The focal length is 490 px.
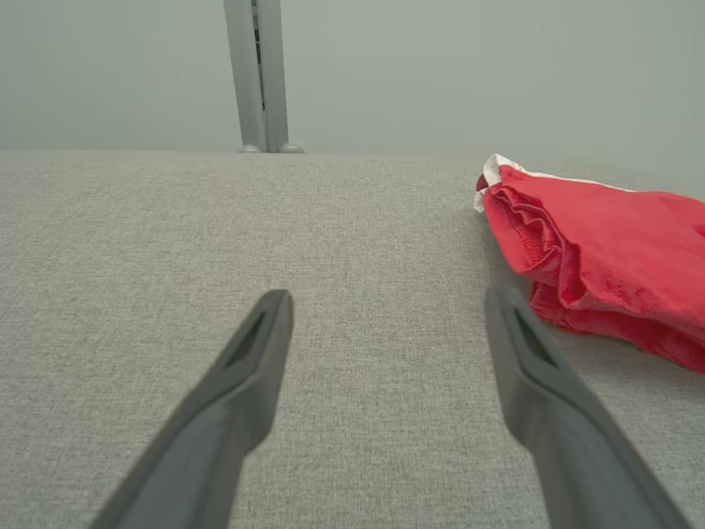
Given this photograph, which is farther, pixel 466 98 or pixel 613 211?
pixel 466 98

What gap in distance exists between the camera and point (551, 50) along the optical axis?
0.72 metres

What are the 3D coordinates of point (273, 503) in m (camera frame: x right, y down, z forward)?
(-0.029, 0.088, 0.178)

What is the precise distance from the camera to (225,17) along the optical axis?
675mm

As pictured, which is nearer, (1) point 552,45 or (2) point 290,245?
(2) point 290,245

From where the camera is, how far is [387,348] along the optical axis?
0.24 m

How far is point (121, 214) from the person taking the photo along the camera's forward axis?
33.0 centimetres

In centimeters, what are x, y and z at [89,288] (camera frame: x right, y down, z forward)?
(-14.2, 1.3, 26.5)

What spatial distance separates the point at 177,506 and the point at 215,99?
2.469ft

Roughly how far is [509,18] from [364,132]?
0.27 metres

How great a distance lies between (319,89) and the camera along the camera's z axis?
743 mm

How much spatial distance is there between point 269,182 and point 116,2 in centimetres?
47.2

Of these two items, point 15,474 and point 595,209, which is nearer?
point 15,474

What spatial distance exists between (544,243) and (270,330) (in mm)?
167

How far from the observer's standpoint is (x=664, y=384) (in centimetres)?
22.8

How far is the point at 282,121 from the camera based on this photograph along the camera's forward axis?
0.77m

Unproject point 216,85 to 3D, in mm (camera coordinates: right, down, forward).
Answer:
(-202, -266, 727)

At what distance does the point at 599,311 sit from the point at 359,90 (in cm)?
60.0

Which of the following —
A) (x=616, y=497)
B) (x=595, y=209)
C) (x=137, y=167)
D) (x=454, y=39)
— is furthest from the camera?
(x=454, y=39)

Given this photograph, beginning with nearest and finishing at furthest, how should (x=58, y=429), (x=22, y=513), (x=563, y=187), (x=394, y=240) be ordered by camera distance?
(x=22, y=513), (x=58, y=429), (x=563, y=187), (x=394, y=240)

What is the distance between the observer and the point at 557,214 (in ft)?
0.76

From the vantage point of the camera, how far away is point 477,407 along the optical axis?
21.2 cm

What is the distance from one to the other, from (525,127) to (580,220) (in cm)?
61.5
